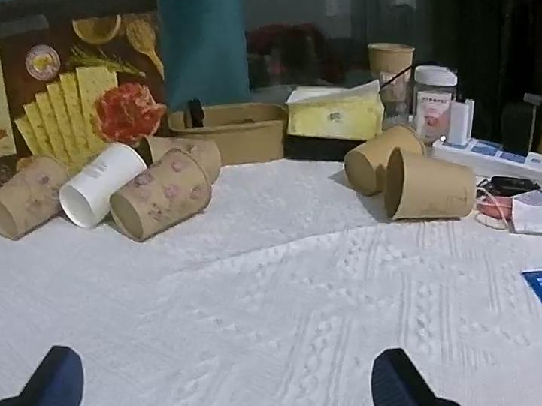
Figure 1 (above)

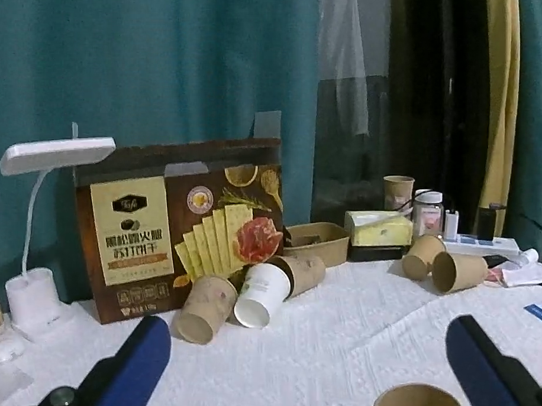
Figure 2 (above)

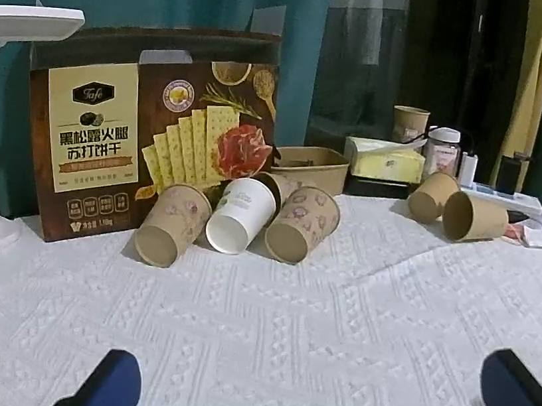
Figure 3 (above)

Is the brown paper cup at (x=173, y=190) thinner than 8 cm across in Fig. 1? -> Yes
